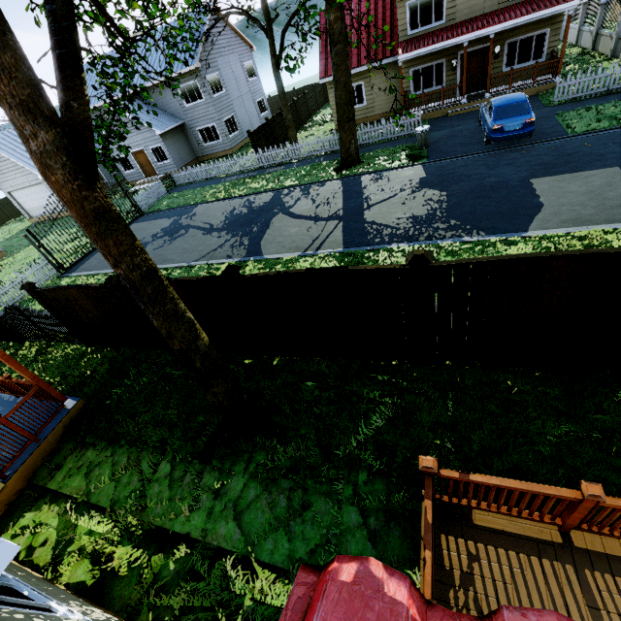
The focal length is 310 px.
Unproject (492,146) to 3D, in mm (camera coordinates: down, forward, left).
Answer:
(-7250, 13688, -8020)

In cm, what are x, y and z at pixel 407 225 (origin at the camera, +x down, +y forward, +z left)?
(-292, 1070, -333)

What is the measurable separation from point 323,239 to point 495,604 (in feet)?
33.8

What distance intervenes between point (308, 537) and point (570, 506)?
3277mm

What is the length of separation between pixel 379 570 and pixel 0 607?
3.92m

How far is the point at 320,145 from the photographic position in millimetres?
21172

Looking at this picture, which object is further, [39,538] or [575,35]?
[575,35]

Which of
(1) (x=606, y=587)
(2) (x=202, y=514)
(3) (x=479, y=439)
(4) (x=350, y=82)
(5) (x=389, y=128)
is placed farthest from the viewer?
(5) (x=389, y=128)

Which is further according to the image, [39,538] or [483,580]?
[39,538]

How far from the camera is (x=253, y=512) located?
16.3 feet

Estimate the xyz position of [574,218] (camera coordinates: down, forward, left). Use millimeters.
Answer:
(-2526, 8555, -7285)

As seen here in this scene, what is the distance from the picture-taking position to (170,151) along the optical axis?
83.6ft

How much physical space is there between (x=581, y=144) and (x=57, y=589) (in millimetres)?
18607

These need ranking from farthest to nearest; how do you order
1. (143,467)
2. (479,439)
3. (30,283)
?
(30,283) → (143,467) → (479,439)

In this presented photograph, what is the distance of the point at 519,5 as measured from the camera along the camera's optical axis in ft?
51.5

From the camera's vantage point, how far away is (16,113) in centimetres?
292

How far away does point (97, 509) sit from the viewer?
19.1 feet

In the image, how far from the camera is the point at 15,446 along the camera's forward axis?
21.5 ft

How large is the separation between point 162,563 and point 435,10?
25377 millimetres

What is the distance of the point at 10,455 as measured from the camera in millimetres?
6863

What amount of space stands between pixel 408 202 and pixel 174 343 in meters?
10.4

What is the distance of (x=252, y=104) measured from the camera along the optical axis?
98.6ft

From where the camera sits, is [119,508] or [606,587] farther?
[119,508]
